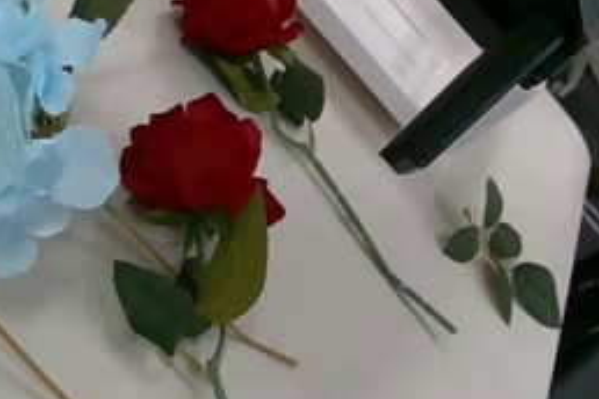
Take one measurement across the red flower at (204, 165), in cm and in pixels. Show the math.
True size ≈ 6.5 cm
Endpoints: (198, 211), (214, 96)
Size in the image = √((214 − 198)² + (211 − 96)²) = 116 px
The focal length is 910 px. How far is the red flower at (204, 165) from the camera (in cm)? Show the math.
Depth = focal length × true size / size in the image = 910 × 6.5 / 116 = 51.0 cm
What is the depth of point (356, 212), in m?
0.65
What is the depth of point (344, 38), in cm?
71.3
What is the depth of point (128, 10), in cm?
59.8
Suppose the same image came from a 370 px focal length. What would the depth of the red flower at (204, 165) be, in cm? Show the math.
Depth = focal length × true size / size in the image = 370 × 6.5 / 116 = 20.7 cm
